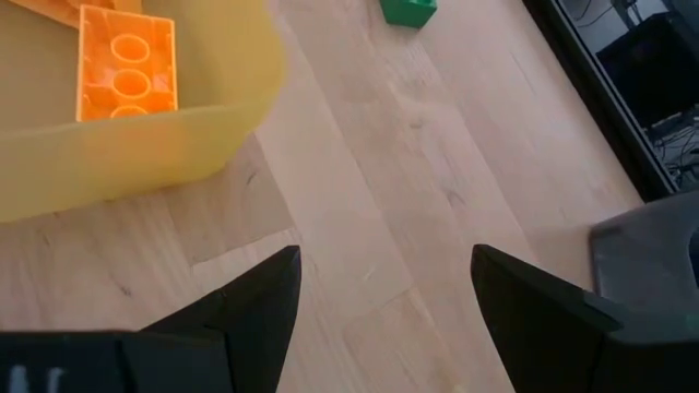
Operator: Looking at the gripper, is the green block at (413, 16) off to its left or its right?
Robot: Right
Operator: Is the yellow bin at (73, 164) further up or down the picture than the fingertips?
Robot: Up
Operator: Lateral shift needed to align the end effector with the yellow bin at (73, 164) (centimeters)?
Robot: Left by 8.4 centimeters
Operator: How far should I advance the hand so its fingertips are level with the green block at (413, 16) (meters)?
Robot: 0.168 meters
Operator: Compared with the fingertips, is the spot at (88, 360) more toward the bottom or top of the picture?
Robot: Bottom
